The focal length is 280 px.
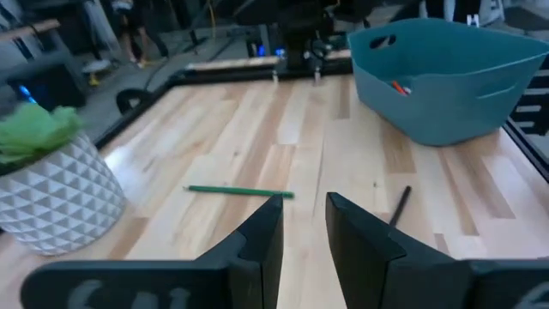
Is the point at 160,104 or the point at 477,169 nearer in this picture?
the point at 477,169

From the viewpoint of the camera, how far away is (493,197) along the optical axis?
33.5 cm

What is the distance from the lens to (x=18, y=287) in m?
0.326

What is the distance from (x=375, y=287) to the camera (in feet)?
0.207

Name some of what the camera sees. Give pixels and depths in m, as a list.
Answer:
- grey-green pencil (240, 192): 0.404 m
- dark pencil (399, 206): 0.342 m
- teal bin (446, 77): 0.334 m

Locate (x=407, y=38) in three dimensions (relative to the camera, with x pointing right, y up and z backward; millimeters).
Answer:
(268, 243, -564)

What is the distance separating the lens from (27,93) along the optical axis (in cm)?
294.5

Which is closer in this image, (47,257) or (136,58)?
(47,257)

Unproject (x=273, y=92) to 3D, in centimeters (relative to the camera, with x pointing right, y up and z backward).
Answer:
(-1.0, 15.8, -67.7)

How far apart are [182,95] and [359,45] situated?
46.5 centimetres

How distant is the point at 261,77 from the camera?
0.748m

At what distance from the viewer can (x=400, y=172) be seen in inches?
15.51

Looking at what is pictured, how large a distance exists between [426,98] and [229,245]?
0.380 m

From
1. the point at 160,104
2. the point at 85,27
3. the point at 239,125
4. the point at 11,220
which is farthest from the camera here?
the point at 85,27

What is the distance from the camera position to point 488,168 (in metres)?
0.375

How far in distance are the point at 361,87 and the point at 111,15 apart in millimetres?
5039

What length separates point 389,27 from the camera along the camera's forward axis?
556 mm

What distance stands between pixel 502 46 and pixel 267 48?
1800 millimetres
